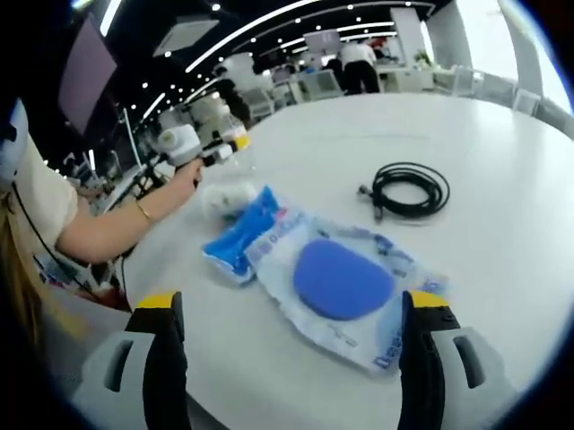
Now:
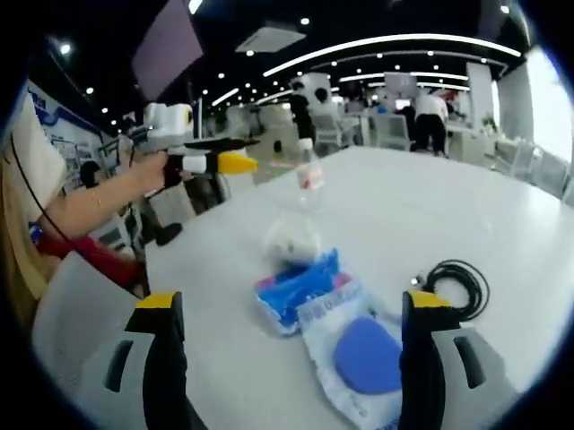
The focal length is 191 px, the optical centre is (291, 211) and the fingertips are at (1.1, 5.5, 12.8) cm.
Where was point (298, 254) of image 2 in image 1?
[234, 204]
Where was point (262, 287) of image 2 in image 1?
[207, 244]
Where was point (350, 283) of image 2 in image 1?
[289, 212]
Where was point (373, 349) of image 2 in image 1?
[336, 270]
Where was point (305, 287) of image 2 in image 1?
[250, 233]
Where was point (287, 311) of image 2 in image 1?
[240, 261]
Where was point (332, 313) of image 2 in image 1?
[278, 244]
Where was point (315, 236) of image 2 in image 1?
[246, 183]
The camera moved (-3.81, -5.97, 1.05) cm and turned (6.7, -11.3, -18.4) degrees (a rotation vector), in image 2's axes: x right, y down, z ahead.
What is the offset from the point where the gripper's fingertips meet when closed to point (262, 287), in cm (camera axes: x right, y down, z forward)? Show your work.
Same point in image 1: (207, 244)
Lens distortion: too large to triangulate
Estimated depth ≈ 27.3 cm
Right of the camera ≈ -4.4 cm
Down from the camera ≈ 11.6 cm
Offset = (right, down, depth) − fingertips = (-4.4, 11.6, 27.3) − (1.1, 5.5, 12.8) = (-5.5, 6.1, 14.5) cm
Between the fingers? no
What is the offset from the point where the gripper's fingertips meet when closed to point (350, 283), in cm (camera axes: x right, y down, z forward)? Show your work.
Same point in image 1: (289, 212)
Lens distortion: too large to triangulate
Estimated depth ≈ 23.5 cm
Right of the camera ≈ 7.9 cm
Down from the camera ≈ 9.7 cm
Offset = (right, down, depth) − fingertips = (7.9, 9.7, 23.5) − (1.1, 5.5, 12.8) = (6.8, 4.2, 10.7) cm
Between the fingers? no
